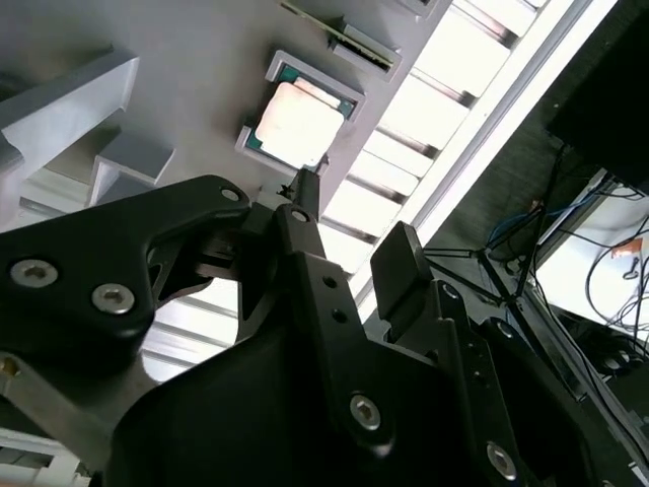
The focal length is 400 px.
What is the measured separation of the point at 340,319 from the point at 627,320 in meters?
1.747

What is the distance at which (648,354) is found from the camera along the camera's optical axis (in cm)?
158.7

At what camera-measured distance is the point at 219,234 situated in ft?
0.342

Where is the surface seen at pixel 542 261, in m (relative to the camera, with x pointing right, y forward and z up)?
(0.682, 1.244, -0.061)

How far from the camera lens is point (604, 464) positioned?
7.9 cm

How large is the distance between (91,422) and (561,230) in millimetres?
1346

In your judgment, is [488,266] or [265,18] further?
[488,266]

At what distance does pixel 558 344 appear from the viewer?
1095 millimetres

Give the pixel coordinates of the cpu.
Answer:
(300, 122)

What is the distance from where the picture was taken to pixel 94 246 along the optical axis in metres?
0.073

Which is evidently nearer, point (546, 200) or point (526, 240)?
point (546, 200)

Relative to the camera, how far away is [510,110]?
0.259 meters

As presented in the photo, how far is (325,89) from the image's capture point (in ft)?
0.761

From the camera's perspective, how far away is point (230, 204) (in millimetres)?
106

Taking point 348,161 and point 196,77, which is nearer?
point 196,77

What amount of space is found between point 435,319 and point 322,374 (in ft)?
0.165

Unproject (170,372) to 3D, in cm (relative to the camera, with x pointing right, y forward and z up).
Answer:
(-14.7, 38.7, -12.7)
